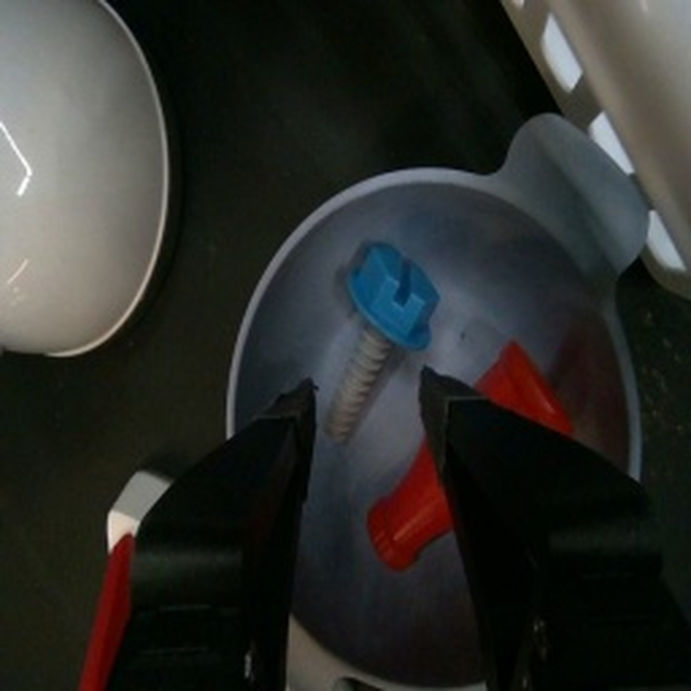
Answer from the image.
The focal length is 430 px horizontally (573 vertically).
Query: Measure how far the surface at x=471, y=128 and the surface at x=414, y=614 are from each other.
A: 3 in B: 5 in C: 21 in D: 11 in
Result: B: 5 in
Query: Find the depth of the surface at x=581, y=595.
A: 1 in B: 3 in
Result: B: 3 in
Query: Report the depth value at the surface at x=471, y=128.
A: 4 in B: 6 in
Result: B: 6 in
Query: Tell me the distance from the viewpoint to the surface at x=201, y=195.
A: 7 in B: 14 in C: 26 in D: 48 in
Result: A: 7 in
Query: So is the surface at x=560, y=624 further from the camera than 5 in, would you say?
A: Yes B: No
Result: B: No
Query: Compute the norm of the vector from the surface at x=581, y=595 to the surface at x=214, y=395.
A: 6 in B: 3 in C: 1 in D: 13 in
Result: A: 6 in
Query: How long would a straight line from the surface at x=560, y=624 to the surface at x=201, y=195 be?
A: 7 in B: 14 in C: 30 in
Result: A: 7 in
